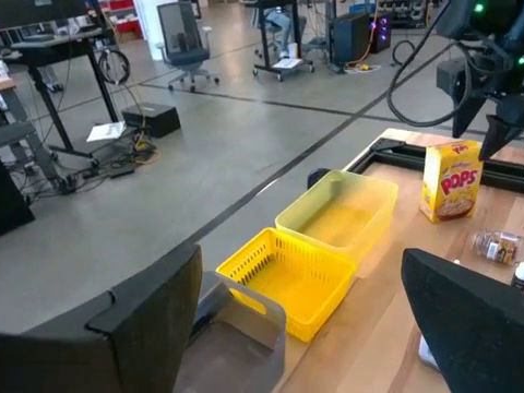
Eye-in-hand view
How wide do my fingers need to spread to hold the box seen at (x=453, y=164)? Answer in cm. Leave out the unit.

8.4

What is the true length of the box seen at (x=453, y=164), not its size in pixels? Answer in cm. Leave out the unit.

12.9

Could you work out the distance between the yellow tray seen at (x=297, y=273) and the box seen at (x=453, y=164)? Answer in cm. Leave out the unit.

28.3

